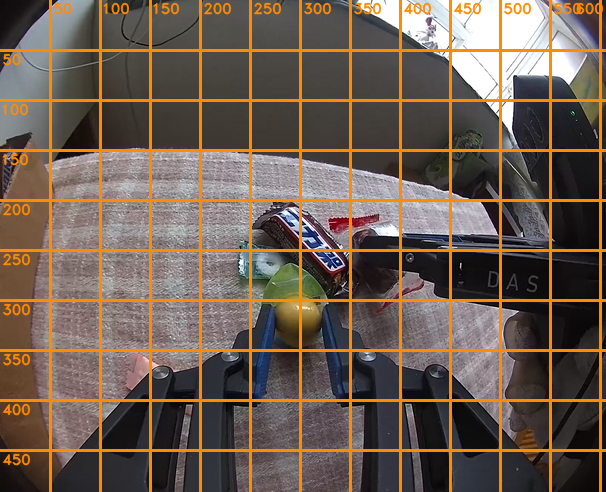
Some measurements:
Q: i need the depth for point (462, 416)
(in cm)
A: 4.4
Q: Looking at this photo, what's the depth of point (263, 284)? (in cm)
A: 14.3
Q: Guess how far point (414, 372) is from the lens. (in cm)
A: 6.9
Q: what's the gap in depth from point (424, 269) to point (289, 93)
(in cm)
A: 36.5
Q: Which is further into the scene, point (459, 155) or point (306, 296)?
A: point (459, 155)
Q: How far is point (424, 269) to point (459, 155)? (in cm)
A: 81.7
